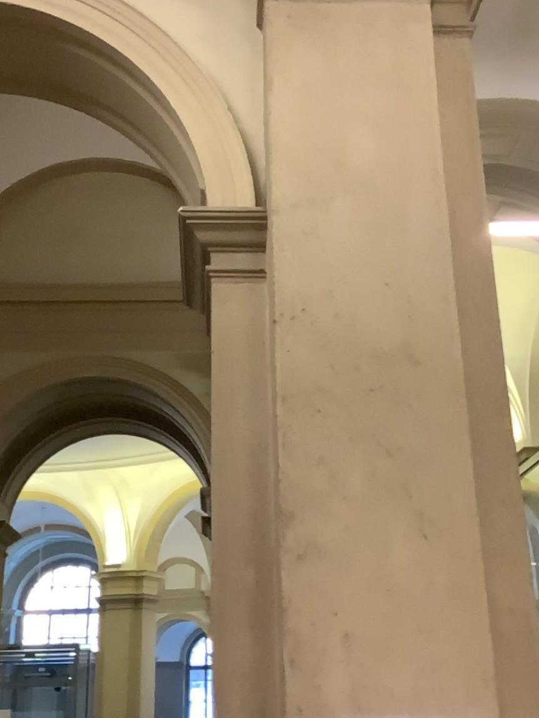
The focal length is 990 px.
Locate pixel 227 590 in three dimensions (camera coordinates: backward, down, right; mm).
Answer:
(-2716, 628, -112)

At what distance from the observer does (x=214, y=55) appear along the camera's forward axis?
10.9 feet

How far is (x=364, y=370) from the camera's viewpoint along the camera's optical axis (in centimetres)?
279

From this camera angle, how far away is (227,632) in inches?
106

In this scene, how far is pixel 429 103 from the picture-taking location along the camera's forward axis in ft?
10.2

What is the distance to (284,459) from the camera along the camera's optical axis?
2699 mm

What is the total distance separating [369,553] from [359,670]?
291 millimetres

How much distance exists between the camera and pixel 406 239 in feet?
9.58

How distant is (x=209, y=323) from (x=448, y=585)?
1052mm

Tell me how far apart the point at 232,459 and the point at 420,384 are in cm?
57

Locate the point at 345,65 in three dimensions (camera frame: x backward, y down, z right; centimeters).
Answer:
(-313, -94, 24)

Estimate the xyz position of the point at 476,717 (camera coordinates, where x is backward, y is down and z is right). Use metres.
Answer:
(-2.58, 0.92, 0.53)

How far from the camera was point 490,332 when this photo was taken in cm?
306

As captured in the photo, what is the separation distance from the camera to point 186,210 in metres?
3.16

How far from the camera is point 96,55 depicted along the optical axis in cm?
344
